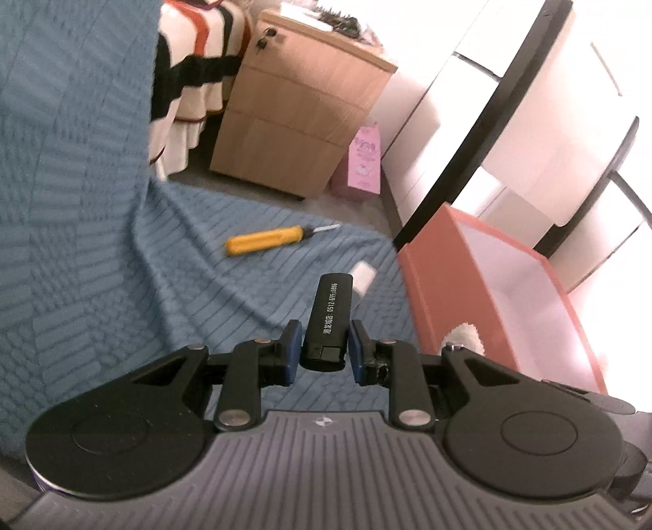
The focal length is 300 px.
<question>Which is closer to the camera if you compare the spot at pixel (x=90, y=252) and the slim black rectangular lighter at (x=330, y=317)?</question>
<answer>the slim black rectangular lighter at (x=330, y=317)</answer>
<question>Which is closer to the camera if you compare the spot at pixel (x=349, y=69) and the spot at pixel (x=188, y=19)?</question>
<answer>the spot at pixel (x=188, y=19)</answer>
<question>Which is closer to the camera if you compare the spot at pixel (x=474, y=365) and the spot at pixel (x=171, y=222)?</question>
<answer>the spot at pixel (x=474, y=365)</answer>
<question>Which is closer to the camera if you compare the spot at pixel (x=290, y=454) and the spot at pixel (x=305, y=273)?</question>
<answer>the spot at pixel (x=290, y=454)</answer>
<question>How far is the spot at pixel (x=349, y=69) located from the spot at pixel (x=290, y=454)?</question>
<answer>0.879 m</answer>
